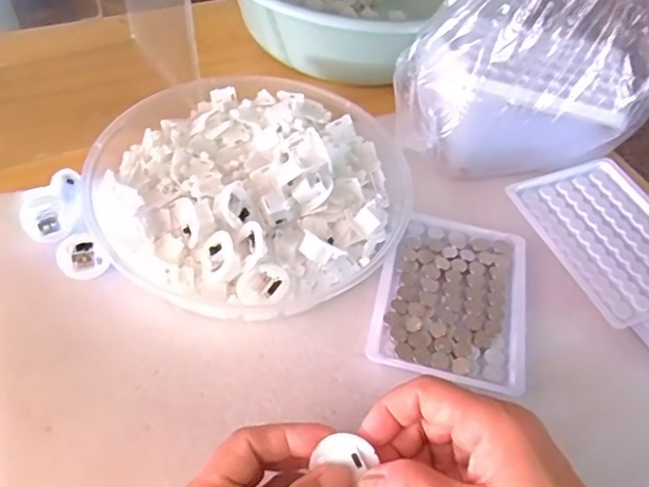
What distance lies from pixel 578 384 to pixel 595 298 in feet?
0.187

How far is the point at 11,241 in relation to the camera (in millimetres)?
397

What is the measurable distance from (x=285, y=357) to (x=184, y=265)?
9.1 centimetres

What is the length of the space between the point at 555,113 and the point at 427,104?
0.295 feet

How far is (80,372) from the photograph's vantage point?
340mm

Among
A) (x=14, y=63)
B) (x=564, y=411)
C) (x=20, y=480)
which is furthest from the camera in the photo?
(x=14, y=63)

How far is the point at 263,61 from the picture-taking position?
0.585 meters

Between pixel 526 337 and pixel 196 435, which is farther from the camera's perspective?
pixel 526 337

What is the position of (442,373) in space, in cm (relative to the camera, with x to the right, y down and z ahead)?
(7.1, 7.9, 35.3)

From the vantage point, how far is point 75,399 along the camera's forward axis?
12.92 inches

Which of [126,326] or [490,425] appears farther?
[126,326]

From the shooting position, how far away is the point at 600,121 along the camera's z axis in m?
0.417

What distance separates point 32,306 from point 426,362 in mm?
249

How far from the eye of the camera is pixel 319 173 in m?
0.412

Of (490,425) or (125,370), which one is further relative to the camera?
(125,370)

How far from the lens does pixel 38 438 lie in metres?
0.308

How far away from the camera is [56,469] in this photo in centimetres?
30.0

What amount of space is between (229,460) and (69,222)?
227 mm

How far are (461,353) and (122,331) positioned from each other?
8.45 inches

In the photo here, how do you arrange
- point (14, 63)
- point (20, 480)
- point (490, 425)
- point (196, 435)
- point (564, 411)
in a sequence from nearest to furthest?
1. point (490, 425)
2. point (20, 480)
3. point (196, 435)
4. point (564, 411)
5. point (14, 63)

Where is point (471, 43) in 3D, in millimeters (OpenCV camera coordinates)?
(103, -140, 410)

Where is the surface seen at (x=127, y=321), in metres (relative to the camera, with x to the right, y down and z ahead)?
(-0.127, 0.050, 0.369)

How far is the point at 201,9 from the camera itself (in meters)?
0.635
